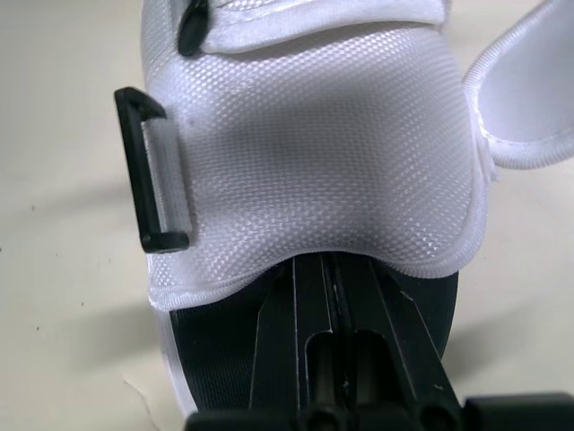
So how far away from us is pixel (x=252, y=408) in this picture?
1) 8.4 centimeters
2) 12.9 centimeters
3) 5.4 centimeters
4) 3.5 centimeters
3
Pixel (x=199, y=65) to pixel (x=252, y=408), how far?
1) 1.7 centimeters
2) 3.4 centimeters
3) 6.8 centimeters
3
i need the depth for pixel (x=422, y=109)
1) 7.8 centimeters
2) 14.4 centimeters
1
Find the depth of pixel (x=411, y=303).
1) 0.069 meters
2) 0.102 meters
1
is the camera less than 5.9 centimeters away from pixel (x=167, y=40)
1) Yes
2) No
2
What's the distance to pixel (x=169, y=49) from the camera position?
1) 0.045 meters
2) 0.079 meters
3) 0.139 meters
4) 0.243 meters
2
